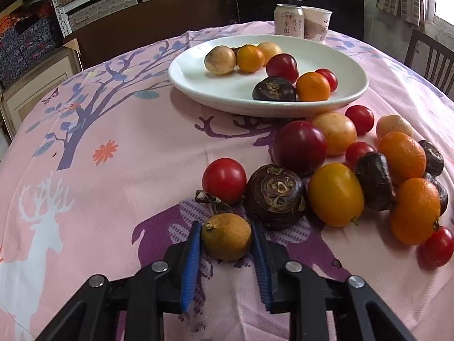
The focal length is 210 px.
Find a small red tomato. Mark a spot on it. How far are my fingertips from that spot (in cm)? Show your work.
Where the fingertips would meet: at (225, 231), depth ≈ 13.1 cm
Small red tomato: at (224, 178), depth ≈ 12.7 cm
Ahead = object depth - fingertip depth = 12.7 - 13.1 = -0.4 cm
Right of the fingertips ≈ -0.1 cm
Down from the fingertips ≈ -3.4 cm
Straight-line distance = sqrt(ahead^2 + right^2 + down^2) = sqrt((-0.4)^2 + (-0.1)^2 + (-3.4)^2) = 3.4 cm
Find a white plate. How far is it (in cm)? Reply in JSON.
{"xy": [233, 87], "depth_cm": 23.5}
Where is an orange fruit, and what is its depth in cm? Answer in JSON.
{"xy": [405, 155], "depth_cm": 11.2}
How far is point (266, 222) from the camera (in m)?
0.120
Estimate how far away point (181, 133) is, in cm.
19.6
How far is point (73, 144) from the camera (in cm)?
21.2
